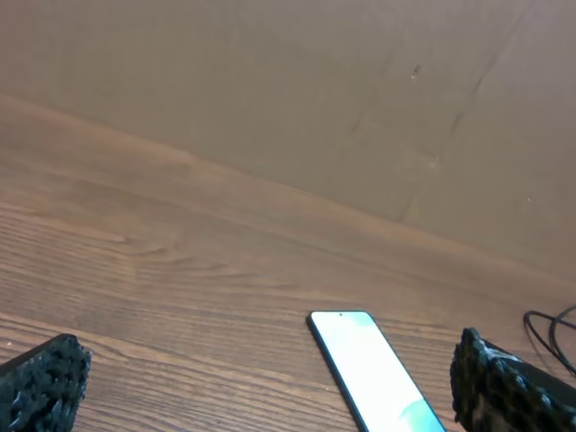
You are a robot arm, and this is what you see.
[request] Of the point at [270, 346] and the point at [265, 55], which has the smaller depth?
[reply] The point at [270, 346].
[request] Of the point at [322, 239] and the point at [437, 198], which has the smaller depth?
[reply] The point at [322, 239].
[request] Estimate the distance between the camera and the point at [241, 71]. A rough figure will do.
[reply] 56 cm.
